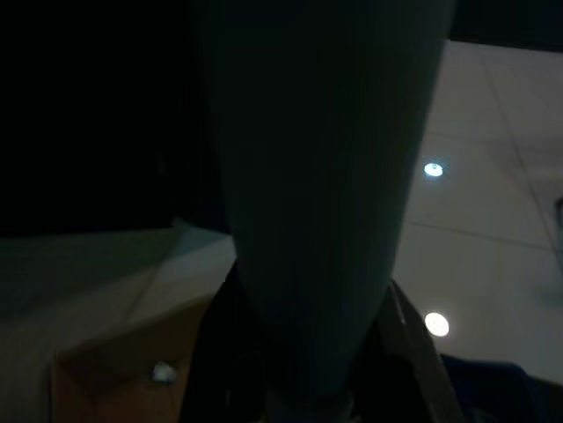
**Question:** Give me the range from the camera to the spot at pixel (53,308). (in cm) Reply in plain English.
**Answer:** Along the camera's viewing axis, the spot at pixel (53,308) is 84.1 centimeters out.

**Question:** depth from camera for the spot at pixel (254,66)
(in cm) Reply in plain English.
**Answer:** The distance from the camera to the spot at pixel (254,66) is 4.3 centimeters.

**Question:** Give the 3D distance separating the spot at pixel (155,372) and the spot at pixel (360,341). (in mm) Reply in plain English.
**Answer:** As the crow flies, the spot at pixel (155,372) to the spot at pixel (360,341) is 776 millimeters.

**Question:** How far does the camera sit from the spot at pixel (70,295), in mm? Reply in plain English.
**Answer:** The distance between the lens and the spot at pixel (70,295) is 860 millimeters.

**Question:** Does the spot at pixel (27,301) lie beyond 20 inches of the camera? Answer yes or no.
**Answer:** yes

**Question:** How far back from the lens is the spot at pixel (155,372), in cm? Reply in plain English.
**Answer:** In this image, the depth of the spot at pixel (155,372) is roughly 72.6 centimeters.

